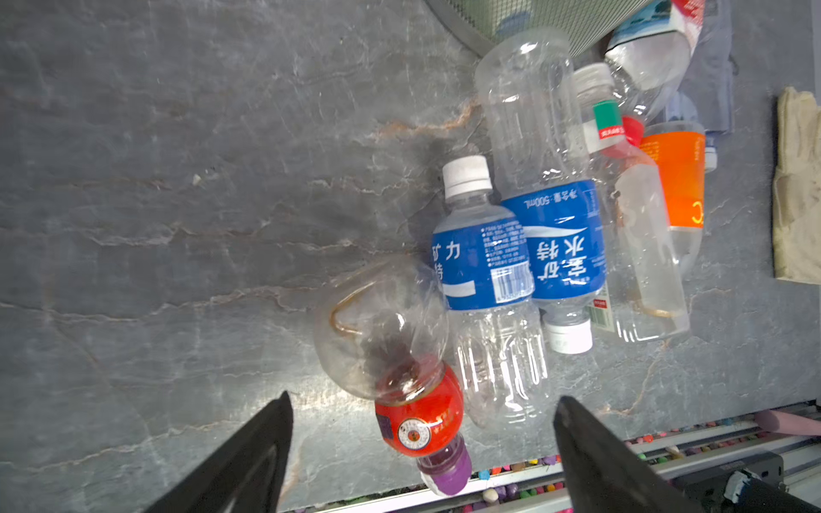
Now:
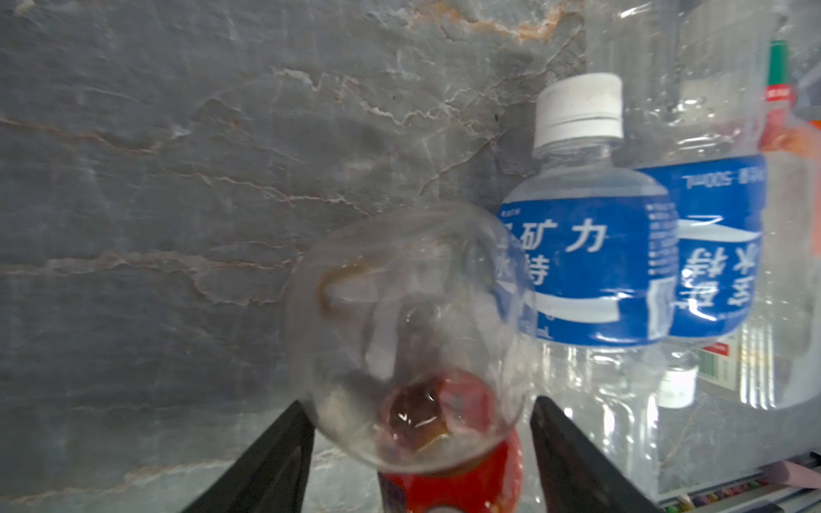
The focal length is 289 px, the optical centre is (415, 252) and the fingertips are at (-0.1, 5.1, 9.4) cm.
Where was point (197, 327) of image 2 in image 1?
[280, 326]
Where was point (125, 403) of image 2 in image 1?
[248, 371]
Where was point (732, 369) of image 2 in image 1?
[610, 317]
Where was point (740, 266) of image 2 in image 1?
[569, 250]
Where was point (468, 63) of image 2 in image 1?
[415, 151]
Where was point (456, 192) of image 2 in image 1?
[419, 227]
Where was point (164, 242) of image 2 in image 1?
[261, 281]
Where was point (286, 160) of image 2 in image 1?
[318, 227]
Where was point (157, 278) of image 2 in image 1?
[259, 300]
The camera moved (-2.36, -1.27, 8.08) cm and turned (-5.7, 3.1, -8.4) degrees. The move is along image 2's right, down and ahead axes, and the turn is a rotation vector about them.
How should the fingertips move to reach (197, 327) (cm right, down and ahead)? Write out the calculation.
Match in image 1: (280, 326)
Lens distortion: small
Corrected for the turn = (280, 326) rotated by (5.7, -3.1, 8.4) degrees = (256, 276)
Parallax in x = 256 − 197 = 59 px
Pixels from centre = 256 − 415 = -159 px
Depth = (focal length × move right − pixels from centre × move ahead) ÷ parallax = (289 × (-2.36) − (-159) × 8.08) ÷ 59 = (-682.04 − (-1284.72)) ÷ 59 = 602.68 ÷ 59 = 10.2 cm
Right of the camera = (x − centre x) × depth ÷ focal length = (197 − 415) × 10.2 ÷ 289 = -7.7 cm
Down from the camera = (y − centre y) × depth ÷ focal length = (327 − 252) × 10.2 ÷ 289 = 2.6 cm
Offset = (right, down, depth) − fingertips = (-7.7, 2.6, 10.2) − (-0.1, 5.1, 9.4) = (-7.6, -2.5, 0.8) cm
Would closing now pinch that exact spot? no
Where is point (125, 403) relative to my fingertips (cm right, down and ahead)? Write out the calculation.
Match in image 1: (248, 371)
Lens distortion: small
Corrected for the turn = (248, 371) rotated by (5.7, -3.1, 8.4) degrees = (218, 316)
Parallax in x = 218 − 125 = 93 px
Pixels from centre = 218 − 415 = -197 px
Depth = (focal length × move right − pixels from centre × move ahead) ÷ parallax = (289 × (-2.36) − (-197) × 8.08) ÷ 93 = (-682.04 − (-1591.76)) ÷ 93 = 909.72 ÷ 93 = 9.8 cm
Right of the camera ≈ -9.9 cm
Down from the camera ≈ 4.8 cm
Offset = (right, down, depth) − fingertips = (-9.9, 4.8, 9.8) − (-0.1, 5.1, 9.4) = (-9.8, -0.3, 0.4) cm
Would closing now pinch that exact spot? no
